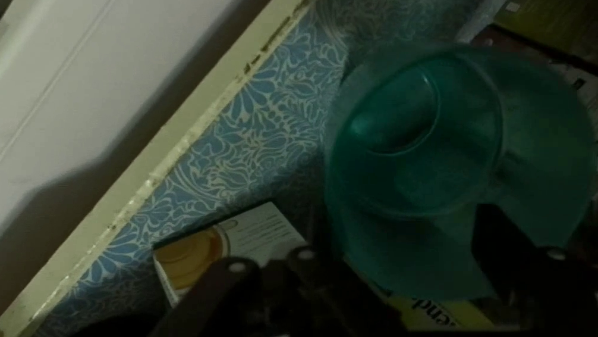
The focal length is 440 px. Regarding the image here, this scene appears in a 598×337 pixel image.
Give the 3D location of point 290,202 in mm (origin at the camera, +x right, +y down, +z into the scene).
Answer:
(-5, 24, 299)

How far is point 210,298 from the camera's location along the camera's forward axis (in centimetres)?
10.3

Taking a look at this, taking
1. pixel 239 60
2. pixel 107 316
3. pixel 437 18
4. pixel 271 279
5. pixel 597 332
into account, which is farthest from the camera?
pixel 437 18

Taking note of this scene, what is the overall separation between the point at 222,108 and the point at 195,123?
16 millimetres

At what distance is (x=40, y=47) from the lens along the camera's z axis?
0.26m

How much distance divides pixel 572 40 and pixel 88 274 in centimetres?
32.8

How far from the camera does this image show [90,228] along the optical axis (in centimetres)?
23.2

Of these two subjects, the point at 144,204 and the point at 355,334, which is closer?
the point at 355,334

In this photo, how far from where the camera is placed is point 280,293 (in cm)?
11.6

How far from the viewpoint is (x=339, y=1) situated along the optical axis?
0.23 metres

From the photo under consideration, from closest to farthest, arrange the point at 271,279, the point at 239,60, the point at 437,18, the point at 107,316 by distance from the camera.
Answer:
the point at 271,279 < the point at 239,60 < the point at 107,316 < the point at 437,18

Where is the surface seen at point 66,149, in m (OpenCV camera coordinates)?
(-0.153, -0.013, 0.298)

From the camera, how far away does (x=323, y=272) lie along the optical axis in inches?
4.40

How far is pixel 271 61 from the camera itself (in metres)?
0.23

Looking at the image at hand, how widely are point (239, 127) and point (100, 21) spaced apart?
0.11m

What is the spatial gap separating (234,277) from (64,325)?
0.18m

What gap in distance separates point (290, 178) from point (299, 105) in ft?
0.18

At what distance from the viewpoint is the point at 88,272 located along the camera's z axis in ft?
0.77

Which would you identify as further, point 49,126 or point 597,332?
point 49,126

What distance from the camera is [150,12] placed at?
0.907 feet

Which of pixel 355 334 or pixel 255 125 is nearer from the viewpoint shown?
pixel 355 334

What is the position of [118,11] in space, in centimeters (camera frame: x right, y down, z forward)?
(-10.6, -9.2, 26.6)

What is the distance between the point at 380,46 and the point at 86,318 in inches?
9.11
